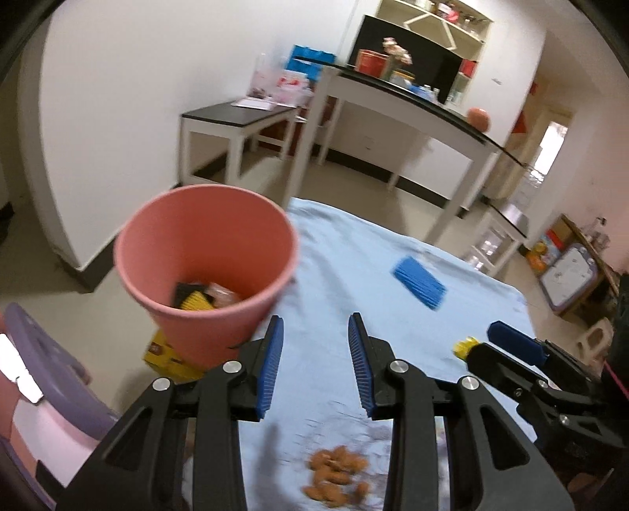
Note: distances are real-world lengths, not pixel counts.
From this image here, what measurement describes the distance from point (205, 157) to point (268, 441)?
1.34 m

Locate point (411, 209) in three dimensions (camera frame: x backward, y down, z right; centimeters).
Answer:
(-171.5, -37.8, 72.6)

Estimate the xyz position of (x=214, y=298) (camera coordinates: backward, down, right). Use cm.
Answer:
(-37.9, 6.6, -17.0)

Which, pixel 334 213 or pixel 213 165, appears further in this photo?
pixel 213 165

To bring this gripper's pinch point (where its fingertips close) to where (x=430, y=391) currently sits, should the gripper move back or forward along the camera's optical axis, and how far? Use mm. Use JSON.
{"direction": "back", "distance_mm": 67}

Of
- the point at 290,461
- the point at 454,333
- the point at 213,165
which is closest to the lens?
the point at 290,461

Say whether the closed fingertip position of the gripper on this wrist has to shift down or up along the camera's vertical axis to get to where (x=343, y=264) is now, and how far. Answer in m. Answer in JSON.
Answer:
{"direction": "up", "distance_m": 0.028}

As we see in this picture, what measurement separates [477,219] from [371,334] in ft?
8.42

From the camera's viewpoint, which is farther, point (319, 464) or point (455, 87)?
point (455, 87)

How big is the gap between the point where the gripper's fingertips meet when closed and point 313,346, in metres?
0.11

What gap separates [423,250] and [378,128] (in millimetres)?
1650

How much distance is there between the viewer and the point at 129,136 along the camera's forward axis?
0.55 m

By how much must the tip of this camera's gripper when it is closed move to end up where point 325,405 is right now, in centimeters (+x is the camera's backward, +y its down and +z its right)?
(-6.1, 9.7, 0.9)

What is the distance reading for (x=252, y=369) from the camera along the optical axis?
0.08 meters

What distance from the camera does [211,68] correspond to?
0.77 metres

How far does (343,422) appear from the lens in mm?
184

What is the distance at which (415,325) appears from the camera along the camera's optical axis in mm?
293

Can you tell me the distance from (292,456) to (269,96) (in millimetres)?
1680

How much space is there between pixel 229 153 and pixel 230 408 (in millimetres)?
993

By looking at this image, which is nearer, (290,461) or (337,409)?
(290,461)

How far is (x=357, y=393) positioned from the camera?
8.20 inches

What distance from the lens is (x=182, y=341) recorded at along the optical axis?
240mm

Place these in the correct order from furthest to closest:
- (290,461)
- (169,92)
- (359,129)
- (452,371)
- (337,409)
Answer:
(359,129) > (169,92) > (452,371) > (337,409) > (290,461)

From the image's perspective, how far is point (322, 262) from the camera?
0.31 metres

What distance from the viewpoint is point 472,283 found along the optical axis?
1.282 ft

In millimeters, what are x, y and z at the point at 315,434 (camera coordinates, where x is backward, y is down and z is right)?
(-170, 152, -1)

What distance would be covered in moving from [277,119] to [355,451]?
4.475ft
